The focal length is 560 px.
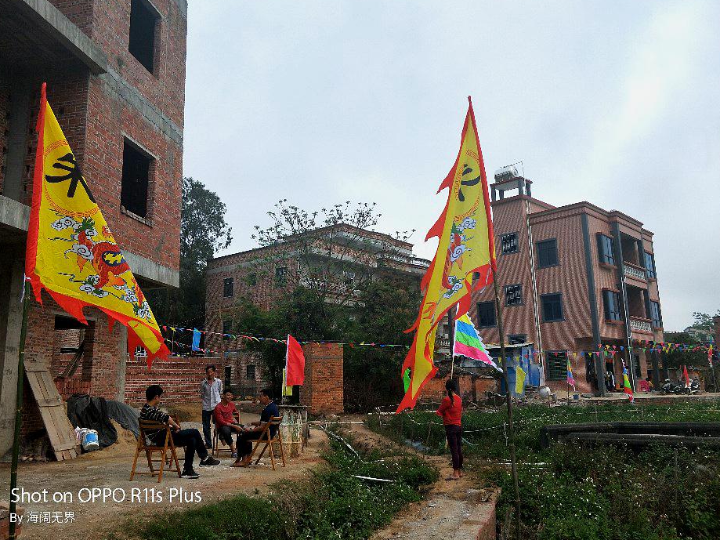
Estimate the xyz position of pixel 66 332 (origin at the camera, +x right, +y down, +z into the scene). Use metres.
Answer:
(-11.13, 2.38, 21.19)

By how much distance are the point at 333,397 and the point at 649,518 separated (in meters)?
12.2

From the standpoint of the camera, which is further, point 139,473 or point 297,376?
point 297,376

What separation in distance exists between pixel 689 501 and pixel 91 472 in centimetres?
841

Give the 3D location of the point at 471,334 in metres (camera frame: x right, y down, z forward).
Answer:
(3.23, 1.87, 16.35)

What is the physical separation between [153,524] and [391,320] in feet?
57.5

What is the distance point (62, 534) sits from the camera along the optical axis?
511 centimetres

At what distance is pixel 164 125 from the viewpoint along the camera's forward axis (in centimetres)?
1408

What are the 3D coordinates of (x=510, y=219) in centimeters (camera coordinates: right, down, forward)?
(962, -325, 3602)

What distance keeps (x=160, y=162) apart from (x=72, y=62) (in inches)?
129

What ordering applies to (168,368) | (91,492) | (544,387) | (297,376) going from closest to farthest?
(91,492) → (297,376) → (168,368) → (544,387)

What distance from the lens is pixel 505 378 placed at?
19.8 feet

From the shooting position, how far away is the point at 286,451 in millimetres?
10662

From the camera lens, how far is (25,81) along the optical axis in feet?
36.5

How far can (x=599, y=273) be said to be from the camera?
33.2 m

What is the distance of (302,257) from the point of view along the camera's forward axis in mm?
26044

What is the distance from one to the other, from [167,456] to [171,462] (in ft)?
2.17

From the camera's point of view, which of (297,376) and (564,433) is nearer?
(564,433)

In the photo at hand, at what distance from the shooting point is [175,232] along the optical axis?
1410 centimetres

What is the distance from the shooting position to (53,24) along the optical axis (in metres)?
9.70

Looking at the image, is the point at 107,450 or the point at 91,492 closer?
the point at 91,492

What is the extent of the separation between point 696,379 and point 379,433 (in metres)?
26.9

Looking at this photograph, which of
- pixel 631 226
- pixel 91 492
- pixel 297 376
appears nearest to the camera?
pixel 91 492
